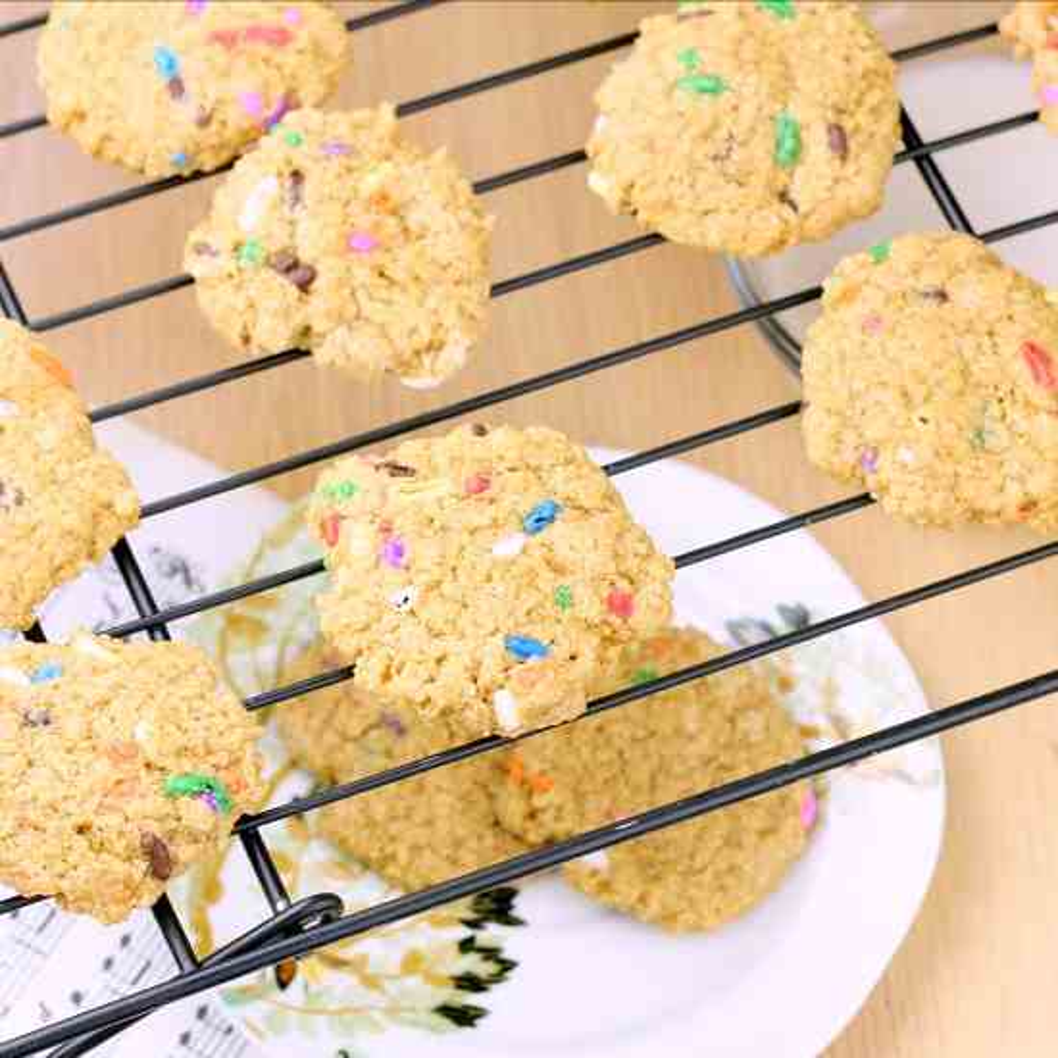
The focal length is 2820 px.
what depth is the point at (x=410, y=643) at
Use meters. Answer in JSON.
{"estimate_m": 0.465}

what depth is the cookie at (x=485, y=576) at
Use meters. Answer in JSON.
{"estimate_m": 0.468}

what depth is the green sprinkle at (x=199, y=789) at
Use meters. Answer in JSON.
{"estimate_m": 0.450}

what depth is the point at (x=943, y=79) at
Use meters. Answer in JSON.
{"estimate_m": 0.604}

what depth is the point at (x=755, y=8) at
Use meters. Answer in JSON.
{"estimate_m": 0.522}

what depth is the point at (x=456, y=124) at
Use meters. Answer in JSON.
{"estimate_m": 0.621}

